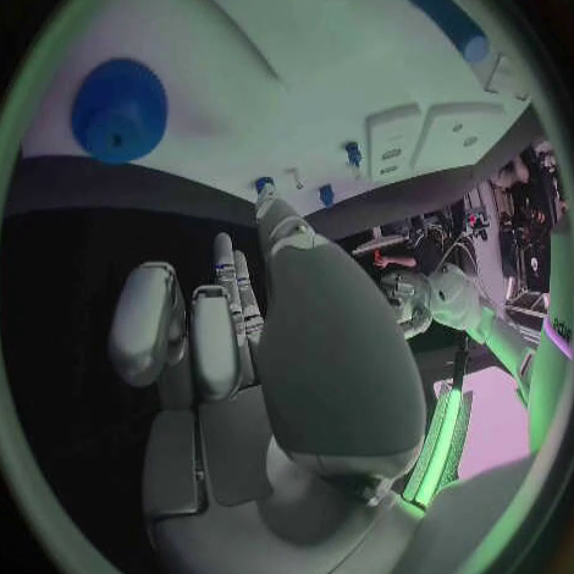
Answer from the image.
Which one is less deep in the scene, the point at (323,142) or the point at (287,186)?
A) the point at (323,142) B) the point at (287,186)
A
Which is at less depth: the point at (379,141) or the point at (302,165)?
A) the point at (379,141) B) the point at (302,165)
A
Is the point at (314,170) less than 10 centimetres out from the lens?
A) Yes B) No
B
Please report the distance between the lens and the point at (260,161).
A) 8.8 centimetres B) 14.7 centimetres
B
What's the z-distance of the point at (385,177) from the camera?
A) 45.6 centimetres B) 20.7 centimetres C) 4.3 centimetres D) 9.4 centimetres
B
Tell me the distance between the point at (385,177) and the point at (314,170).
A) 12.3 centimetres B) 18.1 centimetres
A
